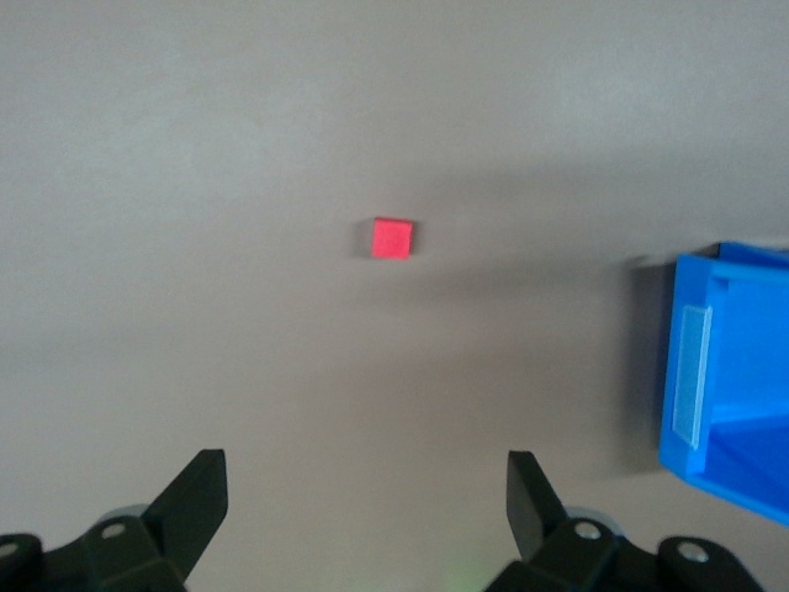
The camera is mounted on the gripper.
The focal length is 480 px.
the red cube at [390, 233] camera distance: 45.4 centimetres
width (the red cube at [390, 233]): 3.6 centimetres
